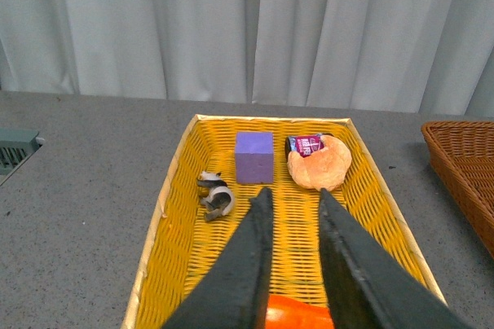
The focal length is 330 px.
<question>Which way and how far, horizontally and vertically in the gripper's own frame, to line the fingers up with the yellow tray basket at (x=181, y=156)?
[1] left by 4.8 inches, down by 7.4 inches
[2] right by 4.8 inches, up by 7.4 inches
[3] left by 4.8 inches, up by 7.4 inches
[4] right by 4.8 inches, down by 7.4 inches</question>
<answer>[1] left by 4.8 inches, down by 7.4 inches</answer>
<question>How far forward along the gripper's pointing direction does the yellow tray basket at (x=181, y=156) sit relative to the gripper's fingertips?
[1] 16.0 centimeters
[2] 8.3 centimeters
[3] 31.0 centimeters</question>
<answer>[3] 31.0 centimeters</answer>
